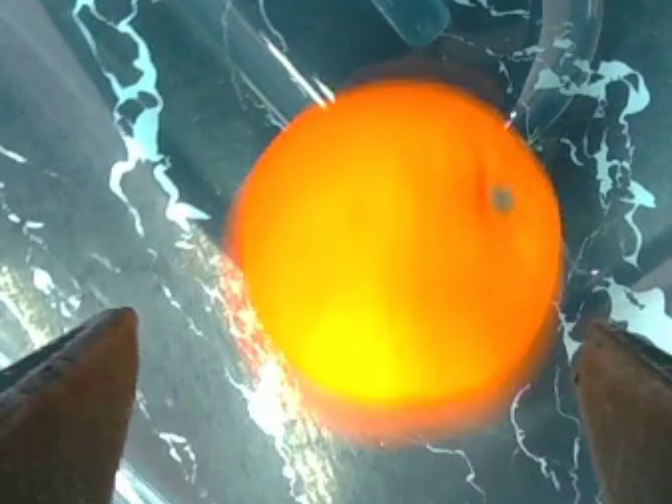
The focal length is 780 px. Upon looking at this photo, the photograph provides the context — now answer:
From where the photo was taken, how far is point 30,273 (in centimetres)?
26.1

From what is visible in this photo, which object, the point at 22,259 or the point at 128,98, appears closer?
the point at 128,98

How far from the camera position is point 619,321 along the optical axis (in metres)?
0.235

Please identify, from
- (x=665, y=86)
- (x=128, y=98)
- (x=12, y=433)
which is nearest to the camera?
(x=12, y=433)

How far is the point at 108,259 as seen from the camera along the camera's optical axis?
255 millimetres

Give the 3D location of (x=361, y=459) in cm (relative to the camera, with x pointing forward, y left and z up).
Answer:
(26.6, -0.9, -7.0)

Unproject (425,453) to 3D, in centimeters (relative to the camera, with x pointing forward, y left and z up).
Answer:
(26.1, -3.0, -6.7)

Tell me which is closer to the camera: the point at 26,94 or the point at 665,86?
the point at 665,86

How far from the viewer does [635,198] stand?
0.222 meters

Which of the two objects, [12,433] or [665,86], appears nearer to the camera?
[12,433]

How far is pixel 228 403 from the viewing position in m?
0.266

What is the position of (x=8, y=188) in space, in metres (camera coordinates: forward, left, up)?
(0.252, 0.105, 0.020)

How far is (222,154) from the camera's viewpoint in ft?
0.777

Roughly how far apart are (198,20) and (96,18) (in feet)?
0.101

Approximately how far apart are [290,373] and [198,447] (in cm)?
4.5

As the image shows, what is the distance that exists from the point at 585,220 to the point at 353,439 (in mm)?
105

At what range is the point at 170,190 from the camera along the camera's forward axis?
0.798 ft

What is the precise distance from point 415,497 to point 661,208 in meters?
0.126

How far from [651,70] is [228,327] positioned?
0.150 meters

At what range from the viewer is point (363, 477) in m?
0.268

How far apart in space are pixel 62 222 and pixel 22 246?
17 mm

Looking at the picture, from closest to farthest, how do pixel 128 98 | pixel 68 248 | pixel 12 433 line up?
pixel 12 433 < pixel 128 98 < pixel 68 248

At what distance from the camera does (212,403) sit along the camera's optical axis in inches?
10.52
